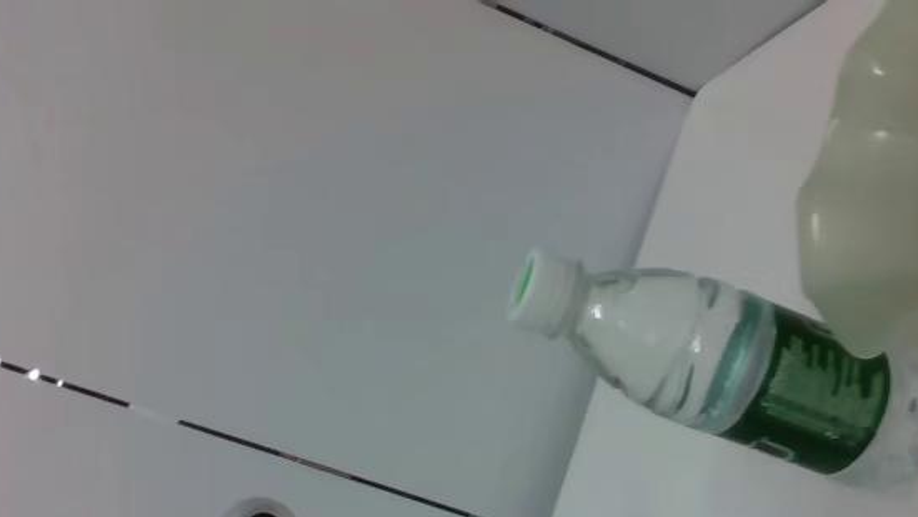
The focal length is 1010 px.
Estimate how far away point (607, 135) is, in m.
0.844
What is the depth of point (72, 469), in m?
0.777
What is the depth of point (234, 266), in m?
0.790
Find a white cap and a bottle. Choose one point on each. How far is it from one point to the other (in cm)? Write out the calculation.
White cap: pixel (550, 282), depth: about 38.1 cm
Bottle: pixel (723, 362), depth: about 38.7 cm
Gap across the image: about 7.3 cm
Depth gap = 38.7 - 38.1 = 0.6 cm
Straight-line distance = sqrt(gap across the image^2 + depth gap^2) = sqrt(7.3^2 + 0.6^2) = 7.3 cm
